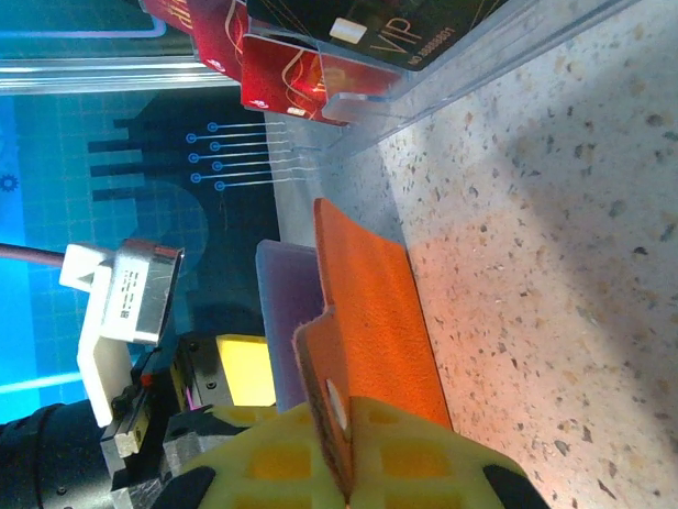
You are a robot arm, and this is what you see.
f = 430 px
**Is point (x=168, y=154) in front of point (x=321, y=12), as seen from the camera?**
Nope.

**Compare point (x=380, y=229) with point (x=164, y=61): which one is closer to the camera?**
Point (x=380, y=229).

**Out of point (x=459, y=131) and point (x=325, y=472), which one is the farther away?**
Point (x=459, y=131).

**Compute the depth of point (x=358, y=67) in camera coordinates.**
5.7 in.

**I'm wondering how far point (x=380, y=229) is from point (x=168, y=154).**
26.1 in.

**Measure how far point (x=459, y=131) and point (x=321, y=12) are from each other.**
1.9 in.

